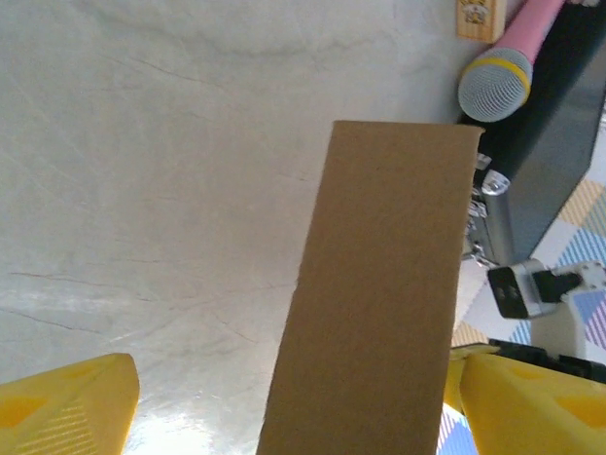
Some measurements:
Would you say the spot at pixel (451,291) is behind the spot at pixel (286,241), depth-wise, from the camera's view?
No.
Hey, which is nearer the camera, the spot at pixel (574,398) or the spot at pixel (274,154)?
The spot at pixel (574,398).
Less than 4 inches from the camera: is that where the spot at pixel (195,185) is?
No.
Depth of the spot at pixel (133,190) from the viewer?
Around 6.6 inches.
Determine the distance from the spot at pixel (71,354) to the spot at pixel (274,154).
Around 5.7 inches.
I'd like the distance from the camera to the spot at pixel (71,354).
Around 7.2 inches.
